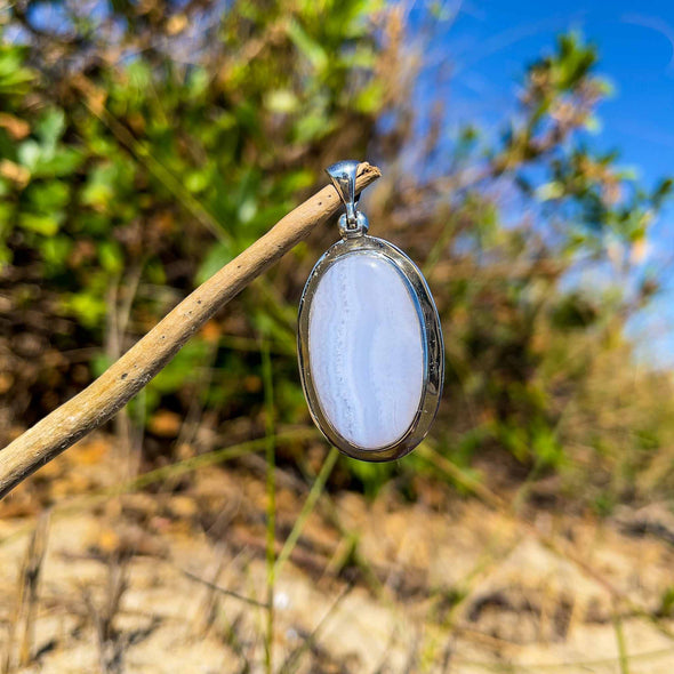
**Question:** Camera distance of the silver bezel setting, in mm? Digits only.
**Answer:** 153

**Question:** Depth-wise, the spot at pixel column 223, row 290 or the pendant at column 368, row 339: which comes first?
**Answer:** spot at pixel column 223, row 290

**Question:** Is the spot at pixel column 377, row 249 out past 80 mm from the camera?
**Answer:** Yes

